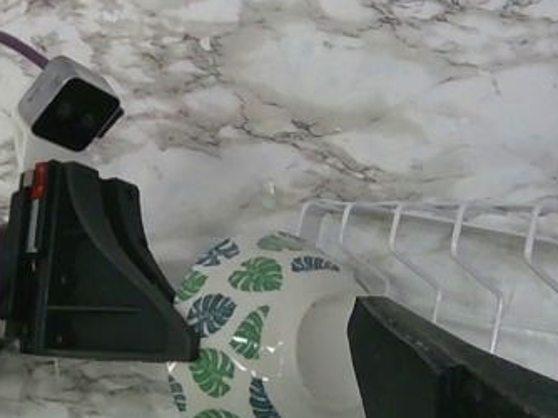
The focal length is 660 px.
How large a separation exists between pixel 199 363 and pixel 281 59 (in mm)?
258

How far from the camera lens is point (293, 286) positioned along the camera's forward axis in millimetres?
298

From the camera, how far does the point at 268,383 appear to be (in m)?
0.28

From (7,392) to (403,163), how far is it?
32.9cm

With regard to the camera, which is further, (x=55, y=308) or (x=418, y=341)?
(x=55, y=308)

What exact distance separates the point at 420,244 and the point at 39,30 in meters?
0.34

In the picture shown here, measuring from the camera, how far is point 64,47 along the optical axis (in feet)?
1.70

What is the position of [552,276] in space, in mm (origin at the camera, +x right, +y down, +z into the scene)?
(162, 41, 419)

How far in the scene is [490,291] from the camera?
423mm

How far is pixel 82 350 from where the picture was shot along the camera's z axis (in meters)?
0.31

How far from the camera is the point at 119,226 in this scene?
1.129 feet

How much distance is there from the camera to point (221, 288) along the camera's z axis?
0.30 metres

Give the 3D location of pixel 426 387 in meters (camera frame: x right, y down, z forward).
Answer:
(0.023, 0.029, 0.109)

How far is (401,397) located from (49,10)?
19.61 inches

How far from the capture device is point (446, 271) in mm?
429

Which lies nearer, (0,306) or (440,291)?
(0,306)

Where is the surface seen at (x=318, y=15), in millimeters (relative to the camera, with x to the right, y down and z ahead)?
(27, -137, 480)

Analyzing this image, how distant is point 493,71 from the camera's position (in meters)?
0.45

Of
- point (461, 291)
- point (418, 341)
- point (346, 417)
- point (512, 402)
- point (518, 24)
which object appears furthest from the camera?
point (518, 24)

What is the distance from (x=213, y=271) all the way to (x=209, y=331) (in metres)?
0.03

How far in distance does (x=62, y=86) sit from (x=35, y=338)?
0.13 m

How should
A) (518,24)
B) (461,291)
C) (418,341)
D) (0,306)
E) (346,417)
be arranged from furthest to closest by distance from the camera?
(518,24)
(461,291)
(0,306)
(346,417)
(418,341)

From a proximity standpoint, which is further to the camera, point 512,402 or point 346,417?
point 346,417
